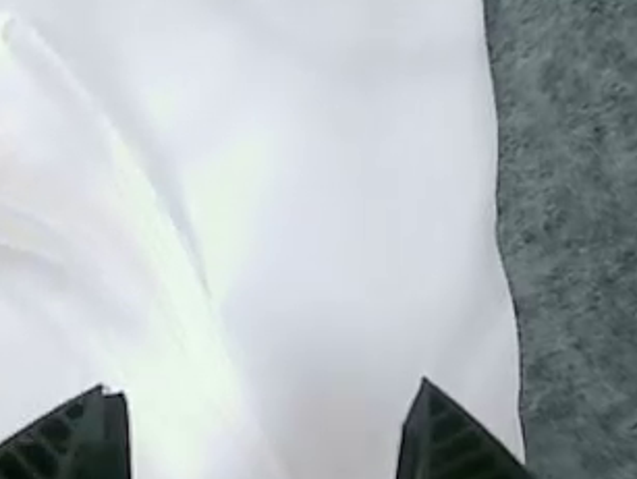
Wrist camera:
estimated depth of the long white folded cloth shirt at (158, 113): 17.2 cm
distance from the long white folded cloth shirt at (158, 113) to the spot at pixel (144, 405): 6.0 cm
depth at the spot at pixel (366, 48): 17.8 cm
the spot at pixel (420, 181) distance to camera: 19.0 cm
